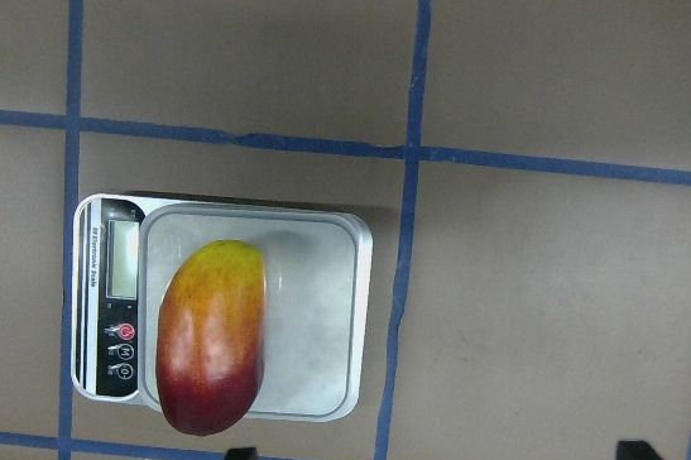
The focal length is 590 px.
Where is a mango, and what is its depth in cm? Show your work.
Position in the image: (211, 308)
Opposite edges: (206, 434), (213, 242)
Size in the image = sqrt((213 - 206)**2 + (434 - 242)**2) = 192 px
Real size ~ 11.4 cm
Distance = focal length * real size / size in the image = 590 * 11.4 / 192 = 35.0 cm
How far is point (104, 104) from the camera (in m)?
0.410
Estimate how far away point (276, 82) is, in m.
0.408
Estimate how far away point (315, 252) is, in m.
0.384
